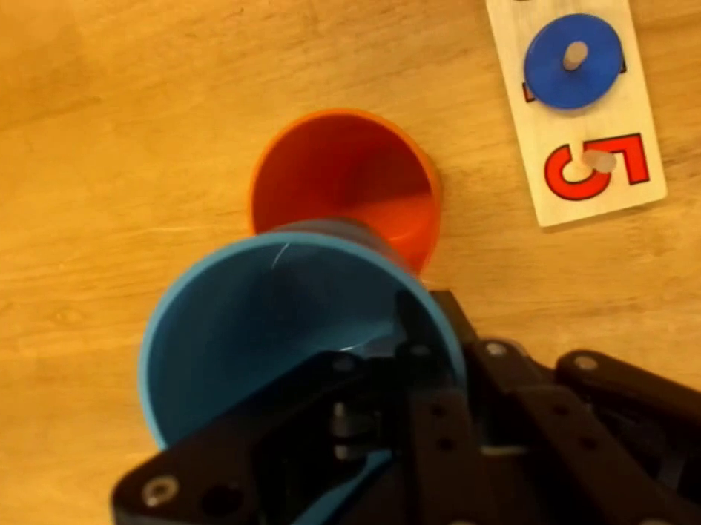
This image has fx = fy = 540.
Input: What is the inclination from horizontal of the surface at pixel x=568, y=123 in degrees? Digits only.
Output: 2
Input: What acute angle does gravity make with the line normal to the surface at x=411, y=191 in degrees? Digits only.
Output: 4
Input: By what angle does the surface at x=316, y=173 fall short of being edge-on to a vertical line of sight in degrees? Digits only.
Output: 9
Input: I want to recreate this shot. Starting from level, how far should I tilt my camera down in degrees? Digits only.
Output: 69
